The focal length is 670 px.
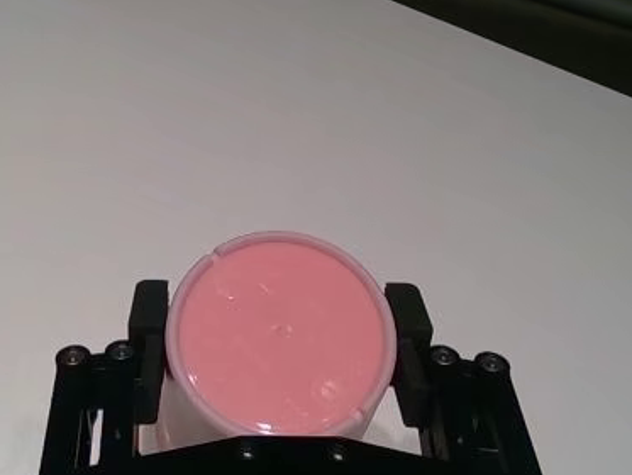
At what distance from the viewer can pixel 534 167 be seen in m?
0.343

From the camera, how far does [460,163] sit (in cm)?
33.7

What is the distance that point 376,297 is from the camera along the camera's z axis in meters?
0.170

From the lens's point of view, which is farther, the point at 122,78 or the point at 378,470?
the point at 122,78

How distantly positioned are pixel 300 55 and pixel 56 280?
185mm

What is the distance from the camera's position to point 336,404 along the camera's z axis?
0.151 m

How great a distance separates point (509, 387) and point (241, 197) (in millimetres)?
179

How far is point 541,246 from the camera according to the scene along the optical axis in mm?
314

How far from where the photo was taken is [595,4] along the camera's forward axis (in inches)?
26.08

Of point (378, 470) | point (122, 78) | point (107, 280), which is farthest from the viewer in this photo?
point (122, 78)

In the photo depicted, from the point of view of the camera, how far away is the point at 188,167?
311mm

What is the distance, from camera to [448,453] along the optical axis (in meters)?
0.142

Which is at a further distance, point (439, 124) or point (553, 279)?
point (439, 124)

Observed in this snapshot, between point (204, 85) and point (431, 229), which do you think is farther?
point (204, 85)

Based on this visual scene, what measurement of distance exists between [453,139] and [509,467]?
0.767 feet

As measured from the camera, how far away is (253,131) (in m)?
0.330

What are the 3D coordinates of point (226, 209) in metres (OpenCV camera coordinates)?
(-0.041, -0.013, 0.299)

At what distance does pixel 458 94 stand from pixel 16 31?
24.4 centimetres

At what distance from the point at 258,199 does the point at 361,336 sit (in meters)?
0.153

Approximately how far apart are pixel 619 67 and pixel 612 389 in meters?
0.678

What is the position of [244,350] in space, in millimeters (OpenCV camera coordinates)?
(-17, 26, 156)

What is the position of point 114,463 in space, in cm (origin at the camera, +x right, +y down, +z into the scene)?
(-3.4, 3.8, 10.9)

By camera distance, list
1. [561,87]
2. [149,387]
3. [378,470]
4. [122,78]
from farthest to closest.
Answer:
[561,87] → [122,78] → [149,387] → [378,470]
